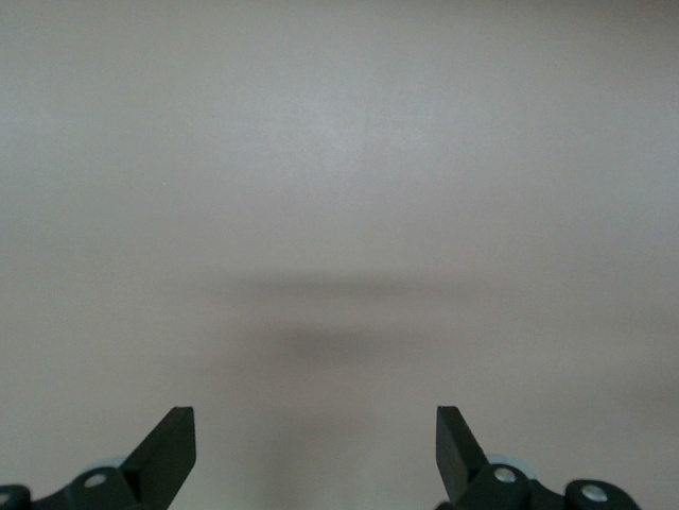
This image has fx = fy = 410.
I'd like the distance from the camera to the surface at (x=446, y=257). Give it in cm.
56.2
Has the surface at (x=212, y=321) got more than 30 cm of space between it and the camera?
yep
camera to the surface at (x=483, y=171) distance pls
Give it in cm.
54.4
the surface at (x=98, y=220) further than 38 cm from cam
yep
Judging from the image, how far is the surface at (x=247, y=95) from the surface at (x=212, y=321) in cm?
31.1
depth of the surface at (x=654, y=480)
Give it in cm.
60.6
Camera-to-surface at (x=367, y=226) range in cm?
55.8
